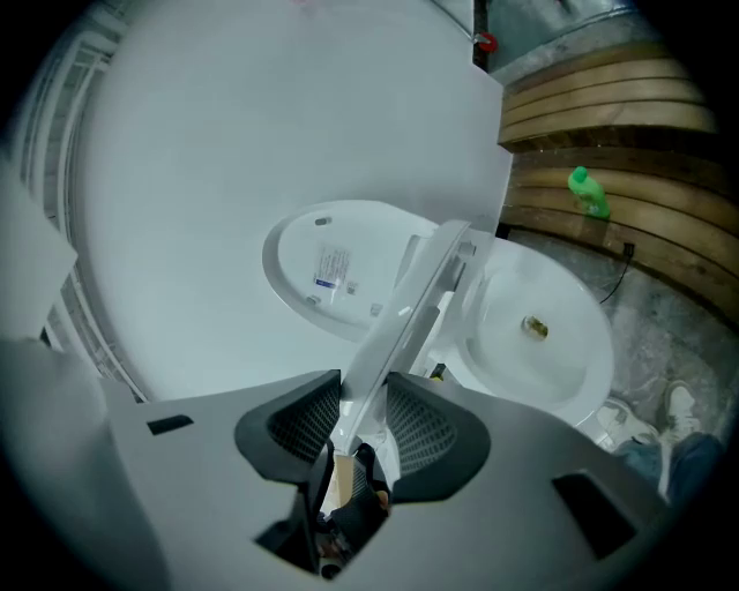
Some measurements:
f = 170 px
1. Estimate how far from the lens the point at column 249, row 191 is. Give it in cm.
About 44.2 cm.
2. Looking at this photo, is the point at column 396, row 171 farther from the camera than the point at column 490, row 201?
no
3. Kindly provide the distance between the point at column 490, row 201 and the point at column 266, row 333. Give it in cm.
They're about 107.9 cm apart.
